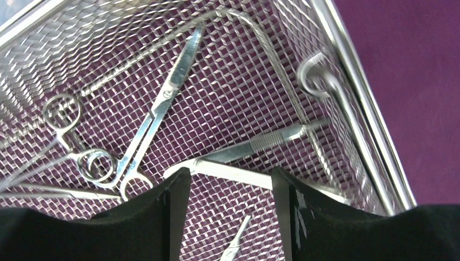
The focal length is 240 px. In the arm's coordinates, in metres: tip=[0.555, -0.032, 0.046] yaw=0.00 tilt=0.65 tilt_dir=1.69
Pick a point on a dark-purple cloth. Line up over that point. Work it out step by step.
Dark-purple cloth: pixel (404, 31)
Where the gripper would land: (233, 169)
Error right in the image ≈ 0.104 m
Error up in the image ≈ 0.089 m
Image right, in the arm's axes = (cos(yaw), sin(yaw)) = (cos(0.00), sin(0.00)) = (1.000, 0.000)
Image up, in the arm's axes = (-sin(yaw), cos(yaw)) = (0.000, 1.000)
Move = error right * image right + error up * image up = 0.104 * (1.000, 0.000) + 0.089 * (0.000, 1.000) = (0.104, 0.089) m
New position = tip + move = (0.555, -0.032) + (0.104, 0.089) = (0.659, 0.057) m
Length of the move = sqrt(0.104^2 + 0.089^2) = 0.137 m
Lined up before moving (within 0.02 m)? 0.137 >= 0.02, so no
